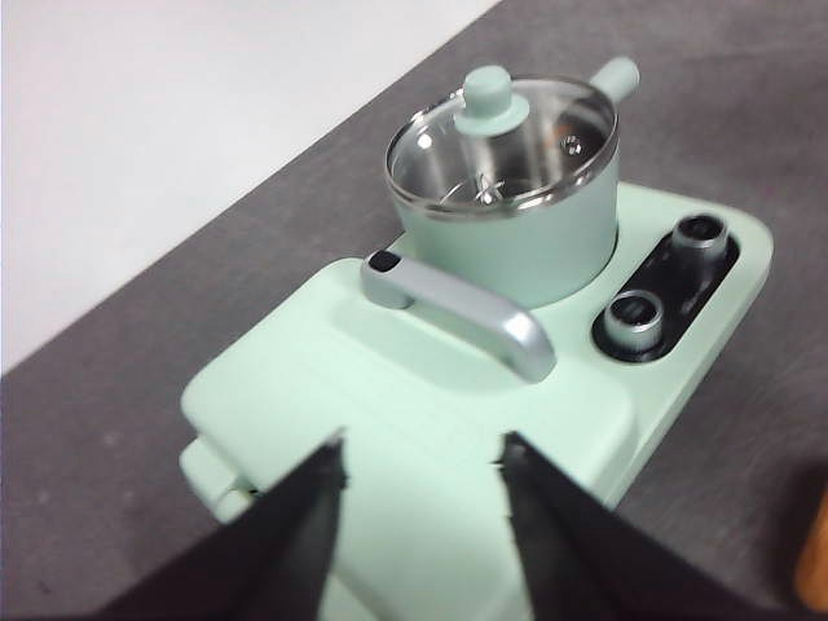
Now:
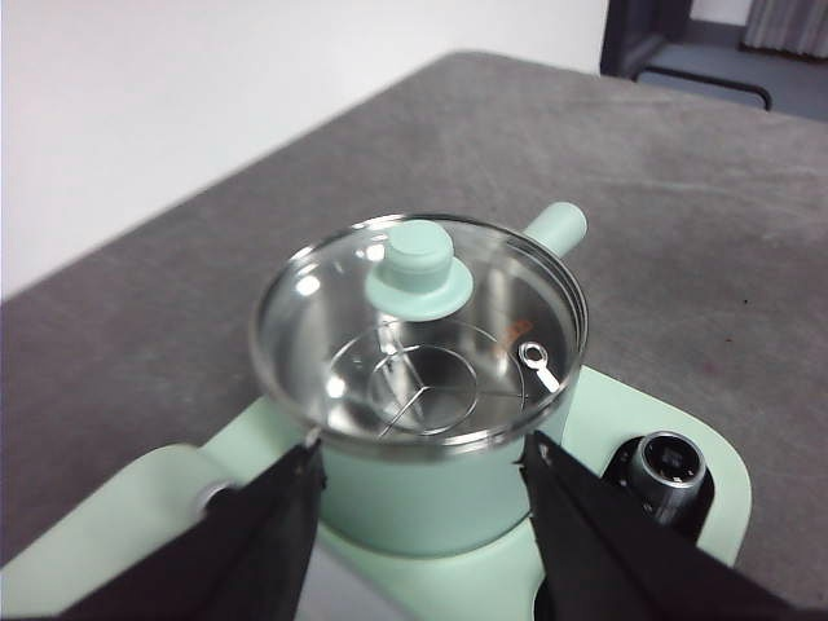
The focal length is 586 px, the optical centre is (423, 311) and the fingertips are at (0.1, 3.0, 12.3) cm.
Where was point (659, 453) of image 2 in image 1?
[691, 225]
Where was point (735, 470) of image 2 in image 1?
[759, 237]
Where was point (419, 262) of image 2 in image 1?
[486, 91]
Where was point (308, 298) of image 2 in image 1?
[425, 150]
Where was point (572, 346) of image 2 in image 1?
[606, 136]
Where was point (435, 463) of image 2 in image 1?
[510, 218]
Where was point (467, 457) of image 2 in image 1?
[530, 211]
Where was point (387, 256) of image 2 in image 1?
[466, 98]
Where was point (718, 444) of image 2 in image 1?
[748, 220]
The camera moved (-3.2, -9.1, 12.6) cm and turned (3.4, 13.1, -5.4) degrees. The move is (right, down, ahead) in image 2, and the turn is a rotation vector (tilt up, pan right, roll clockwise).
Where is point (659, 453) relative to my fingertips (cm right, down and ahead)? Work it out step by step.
In image 1: (691, 225)
Lens distortion: small
With the camera's turn undone = (691, 225) rotated by (-3.4, -13.1, 5.4) degrees = (546, 283)
Parallax in y = 283 - 453 = -170 px
Pixels from centre = 283 - 311 = -28 px
Depth = (focal length * move down - pixels from centre * move ahead) / parallax = (586 * (-9.1) - (-28) * 12.6) / (-170) = (-5332.6 - (-352.8)) / (-170) = -4979.8 / (-170) = 29.3 cm
Right of the camera = (x - centre x) * depth / focal length = (659 - 423) * 29.3 / 586 = 11.8 cm
Down from the camera = (y - centre y) * depth / focal length = (453 - 311) * 29.3 / 586 = 7.1 cm
From the fingertips = (right, down, depth) - fingertips = (11.8, 7.1, 29.3) - (0.1, 3.0, 12.3) = (11.7, 4.1, 17.0) cm
If I closed now, would that point be between the fingertips? no
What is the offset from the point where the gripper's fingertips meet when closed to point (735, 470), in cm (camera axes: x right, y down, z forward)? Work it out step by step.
In image 1: (759, 237)
Lens distortion: small
With the camera's turn undone = (759, 237) rotated by (-3.4, -13.1, 5.4) degrees = (602, 300)
Parallax in y = 300 - 470 = -170 px
Pixels from centre = 300 - 311 = -11 px
Depth = (focal length * move down - pixels from centre * move ahead) / parallax = (586 * (-9.1) - (-11) * 12.6) / (-170) = (-5332.6 - (-138.6)) / (-170) = -5194 / (-170) = 30.6 cm
Right of the camera ~ 16.2 cm
Down from the camera ~ 8.2 cm
From the fingertips = (right, down, depth) - fingertips = (16.2, 8.2, 30.6) - (0.1, 3.0, 12.3) = (16.1, 5.2, 18.3) cm
If I closed now, would that point be between the fingertips? no
